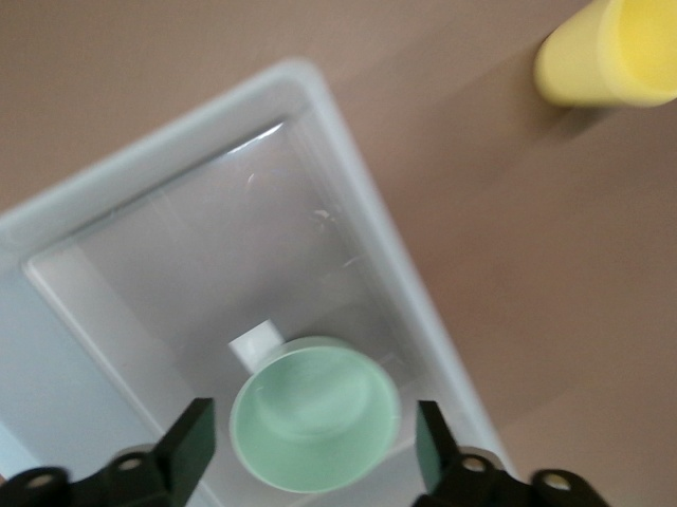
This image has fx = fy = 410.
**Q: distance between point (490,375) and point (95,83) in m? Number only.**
0.382

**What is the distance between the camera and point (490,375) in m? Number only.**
0.365

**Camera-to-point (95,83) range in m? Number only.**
0.270

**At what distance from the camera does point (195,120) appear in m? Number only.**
0.281

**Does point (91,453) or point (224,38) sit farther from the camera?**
point (91,453)

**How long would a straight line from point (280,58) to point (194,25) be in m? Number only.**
0.059

